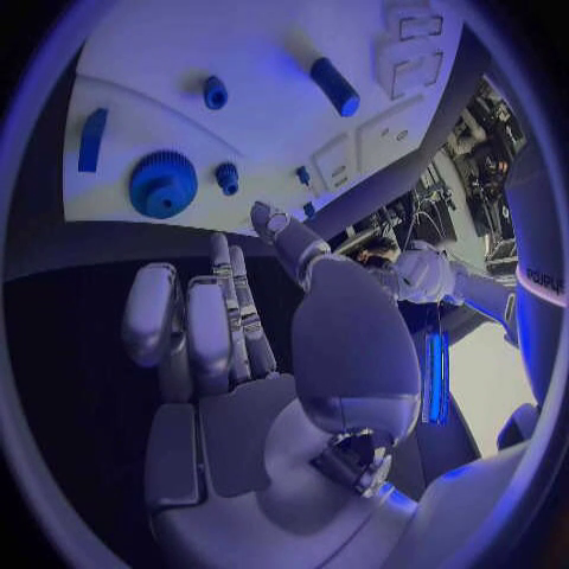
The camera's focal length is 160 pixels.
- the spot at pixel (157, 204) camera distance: 10 cm
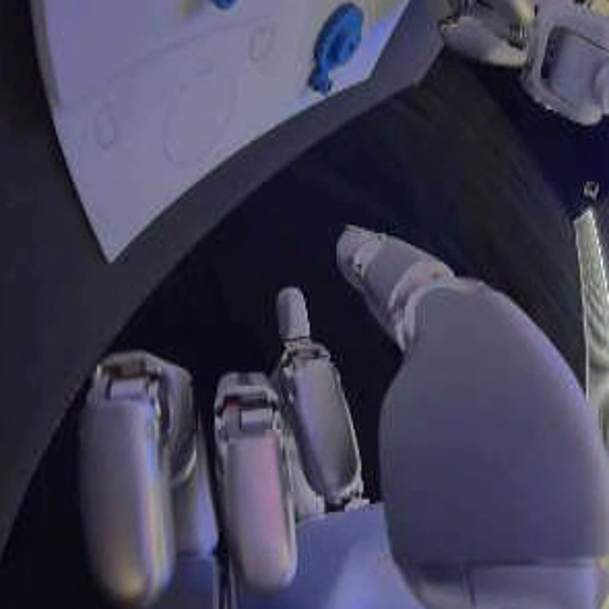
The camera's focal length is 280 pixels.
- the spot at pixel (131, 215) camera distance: 18 cm
